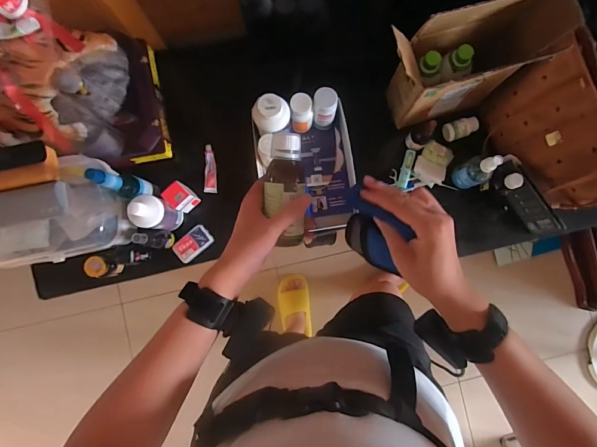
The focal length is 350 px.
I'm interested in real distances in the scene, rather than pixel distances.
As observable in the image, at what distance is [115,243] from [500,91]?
2.774ft

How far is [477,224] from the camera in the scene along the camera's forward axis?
2.597 ft

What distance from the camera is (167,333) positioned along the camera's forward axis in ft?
1.186

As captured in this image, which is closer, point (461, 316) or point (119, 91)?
point (461, 316)

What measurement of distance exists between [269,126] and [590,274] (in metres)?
1.268

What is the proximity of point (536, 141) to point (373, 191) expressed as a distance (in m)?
0.533

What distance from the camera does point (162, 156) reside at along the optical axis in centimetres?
78.1

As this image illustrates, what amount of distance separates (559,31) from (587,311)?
1126mm

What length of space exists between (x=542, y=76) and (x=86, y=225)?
0.903 meters

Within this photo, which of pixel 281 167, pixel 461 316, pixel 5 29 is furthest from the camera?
pixel 5 29

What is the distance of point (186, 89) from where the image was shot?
93.5 cm

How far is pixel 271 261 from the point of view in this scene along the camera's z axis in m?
1.295

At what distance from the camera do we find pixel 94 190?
69.5cm

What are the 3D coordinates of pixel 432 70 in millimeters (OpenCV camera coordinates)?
(250, -285, 635)

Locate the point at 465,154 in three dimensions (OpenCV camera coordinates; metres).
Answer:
(0.393, -0.163, 0.793)

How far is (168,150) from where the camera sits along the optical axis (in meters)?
0.777

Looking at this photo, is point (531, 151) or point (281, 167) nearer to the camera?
point (281, 167)

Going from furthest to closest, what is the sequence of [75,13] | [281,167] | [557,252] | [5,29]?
[557,252]
[75,13]
[5,29]
[281,167]

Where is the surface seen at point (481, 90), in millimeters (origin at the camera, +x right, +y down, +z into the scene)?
(381, -277, 703)

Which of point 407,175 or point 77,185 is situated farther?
point 407,175

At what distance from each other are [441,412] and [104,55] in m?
0.796

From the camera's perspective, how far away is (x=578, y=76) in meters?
0.578

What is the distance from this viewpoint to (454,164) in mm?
810
